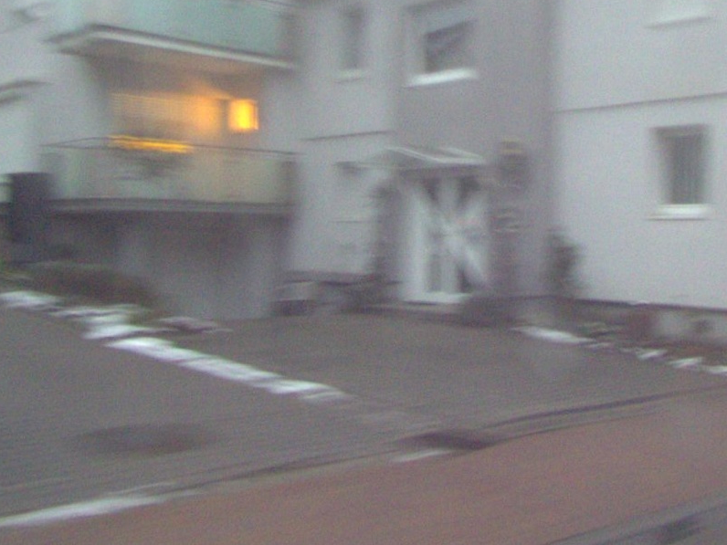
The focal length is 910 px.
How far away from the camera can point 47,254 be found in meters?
17.5

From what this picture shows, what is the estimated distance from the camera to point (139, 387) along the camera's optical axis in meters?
8.02

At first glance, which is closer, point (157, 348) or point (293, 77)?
point (157, 348)

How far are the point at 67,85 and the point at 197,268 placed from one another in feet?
14.1

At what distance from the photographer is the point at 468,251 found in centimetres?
1413

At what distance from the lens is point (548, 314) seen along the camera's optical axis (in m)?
12.6

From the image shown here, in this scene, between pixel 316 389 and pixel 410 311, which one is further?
pixel 410 311

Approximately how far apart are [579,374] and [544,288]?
4.35 meters

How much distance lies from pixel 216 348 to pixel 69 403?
3.22 metres

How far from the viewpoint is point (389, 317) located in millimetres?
13795

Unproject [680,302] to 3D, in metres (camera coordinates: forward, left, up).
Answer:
(11.88, -4.27, -0.39)

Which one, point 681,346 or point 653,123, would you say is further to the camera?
point 653,123

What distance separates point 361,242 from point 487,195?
174 inches

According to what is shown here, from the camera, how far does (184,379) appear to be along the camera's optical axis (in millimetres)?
8672

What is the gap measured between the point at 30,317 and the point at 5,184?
20.5 ft

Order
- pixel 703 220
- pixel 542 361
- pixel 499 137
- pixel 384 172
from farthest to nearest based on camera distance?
pixel 384 172
pixel 499 137
pixel 703 220
pixel 542 361

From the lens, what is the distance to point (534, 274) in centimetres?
1338

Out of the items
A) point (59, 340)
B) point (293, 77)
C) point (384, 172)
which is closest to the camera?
point (59, 340)

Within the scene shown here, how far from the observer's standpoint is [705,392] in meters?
8.72

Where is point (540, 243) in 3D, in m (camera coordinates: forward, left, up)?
(13.44, -2.66, 0.42)

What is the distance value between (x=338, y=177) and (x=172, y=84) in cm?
374

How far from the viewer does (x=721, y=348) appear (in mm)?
10393

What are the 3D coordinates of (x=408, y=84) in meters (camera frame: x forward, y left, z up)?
(14.73, -0.75, 2.96)
